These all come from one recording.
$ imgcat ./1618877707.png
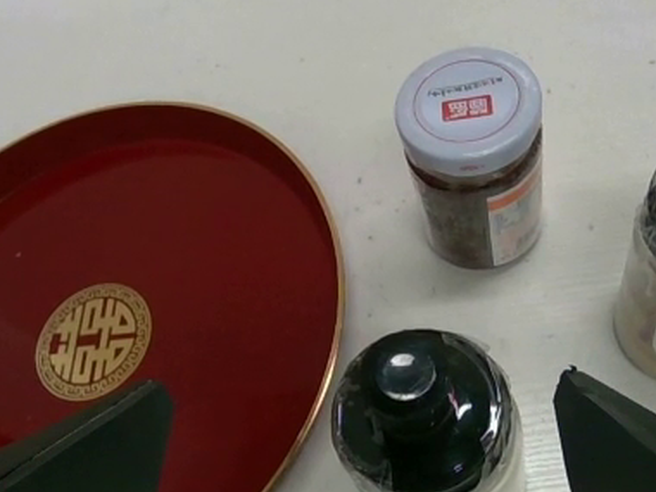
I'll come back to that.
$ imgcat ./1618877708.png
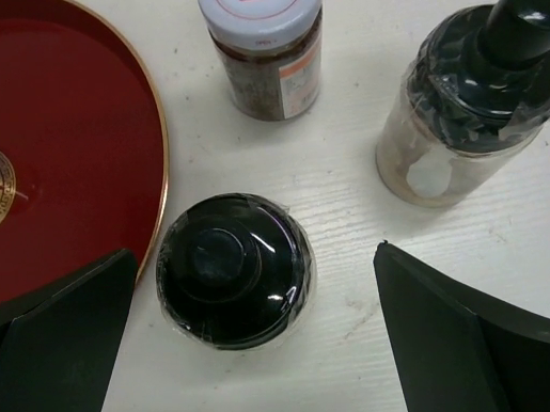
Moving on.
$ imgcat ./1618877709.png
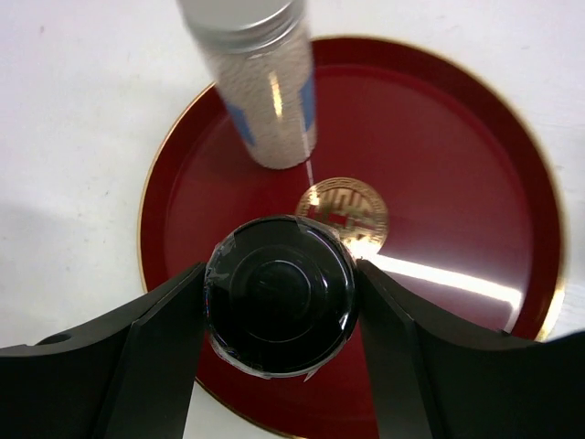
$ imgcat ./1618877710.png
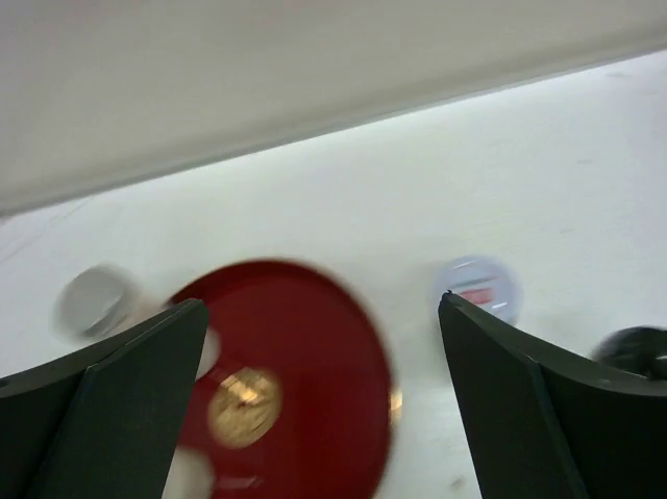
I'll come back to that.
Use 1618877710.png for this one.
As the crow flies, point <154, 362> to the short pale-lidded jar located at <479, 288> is 0.238 metres.
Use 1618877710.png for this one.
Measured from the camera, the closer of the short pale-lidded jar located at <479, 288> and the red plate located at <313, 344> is the short pale-lidded jar.
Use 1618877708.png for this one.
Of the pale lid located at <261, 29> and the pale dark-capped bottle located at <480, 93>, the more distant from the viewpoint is the pale lid.
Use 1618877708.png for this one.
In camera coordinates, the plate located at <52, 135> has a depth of 0.290 metres.
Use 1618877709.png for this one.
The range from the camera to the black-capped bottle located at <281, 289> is 0.126 metres.
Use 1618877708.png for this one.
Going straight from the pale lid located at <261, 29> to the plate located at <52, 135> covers 0.181 metres.
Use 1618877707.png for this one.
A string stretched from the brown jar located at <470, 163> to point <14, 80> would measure 0.395 metres.
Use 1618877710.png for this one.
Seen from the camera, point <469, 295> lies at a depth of 0.291 metres.
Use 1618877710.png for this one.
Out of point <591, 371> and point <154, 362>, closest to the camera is point <591, 371>.
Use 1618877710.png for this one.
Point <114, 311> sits 0.305 metres from the camera.
